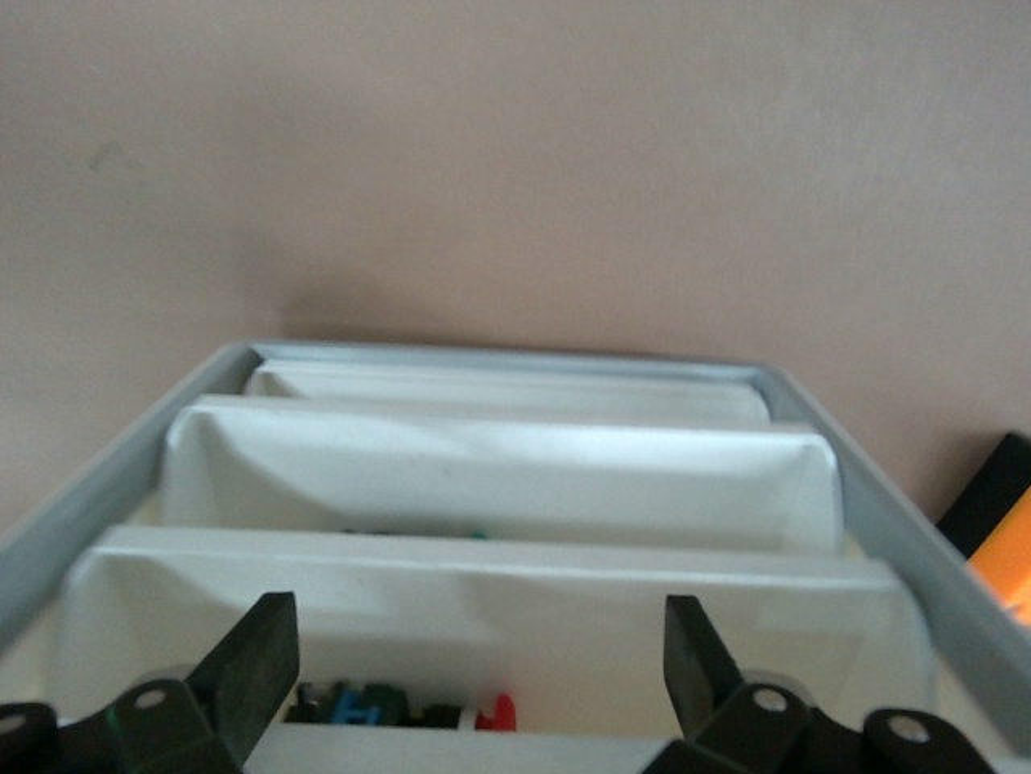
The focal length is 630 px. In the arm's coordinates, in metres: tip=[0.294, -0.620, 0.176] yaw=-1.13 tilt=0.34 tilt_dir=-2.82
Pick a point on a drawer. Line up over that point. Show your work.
Drawer: pixel (484, 605)
Going straight down, the gripper lands at: (489, 566)
Error right in the image ≈ -0.002 m
Error up in the image ≈ -0.017 m
Image right, in the arm's axes = (cos(yaw), sin(yaw)) = (cos(-1.13), sin(-1.13)) = (0.427, -0.904)
Image up, in the arm's axes = (-sin(yaw), cos(yaw)) = (0.904, 0.427)
Move = error right × image right + error up × image up = -0.002 × (0.427, -0.904) + (-0.017) × (0.904, 0.427) = (-0.016, -0.005) m
New position = tip + move = (0.294, -0.620) + (-0.016, -0.005) = (0.278, -0.625) m
Distance to move = √((-0.016)² + (-0.005)²) = 0.017 m
Lined up to begin with (within 0.02 m)? 0.017 < 0.02, so yes
